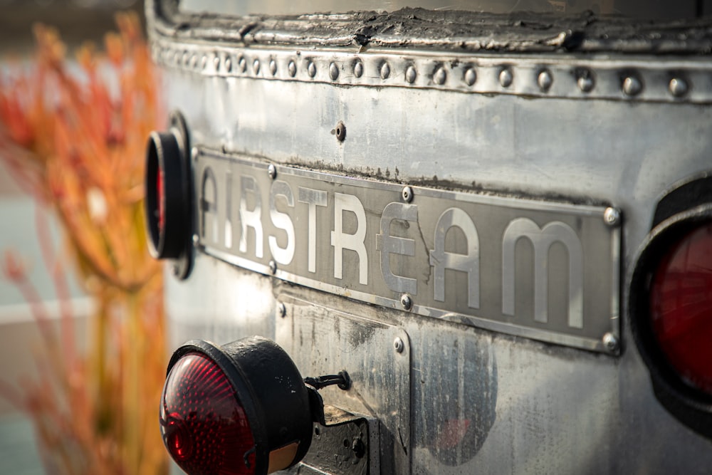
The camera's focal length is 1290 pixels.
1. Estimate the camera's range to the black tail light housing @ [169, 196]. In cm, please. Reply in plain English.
About 121.7 cm from the camera.
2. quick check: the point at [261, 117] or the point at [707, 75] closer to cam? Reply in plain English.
The point at [707, 75] sits closer.
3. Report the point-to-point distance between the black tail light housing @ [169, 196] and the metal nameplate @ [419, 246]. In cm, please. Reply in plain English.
Just about 35.8 cm.
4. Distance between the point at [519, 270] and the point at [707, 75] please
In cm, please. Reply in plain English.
Approximately 18.1 cm.
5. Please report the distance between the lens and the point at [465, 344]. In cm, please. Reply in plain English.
Somewhere near 92.1 cm.
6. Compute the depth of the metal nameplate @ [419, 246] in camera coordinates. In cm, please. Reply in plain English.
The camera is 93.8 cm from the metal nameplate @ [419, 246].
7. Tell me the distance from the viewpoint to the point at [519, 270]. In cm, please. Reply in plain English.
It's roughly 88.5 cm from the lens.
